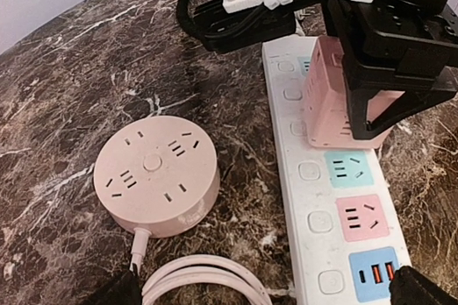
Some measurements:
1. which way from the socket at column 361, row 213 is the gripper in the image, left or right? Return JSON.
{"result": "left"}
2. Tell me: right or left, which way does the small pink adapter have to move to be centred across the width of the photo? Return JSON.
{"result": "left"}
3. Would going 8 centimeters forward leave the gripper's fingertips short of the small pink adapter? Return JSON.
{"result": true}
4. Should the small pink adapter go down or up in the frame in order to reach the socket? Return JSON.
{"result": "down"}
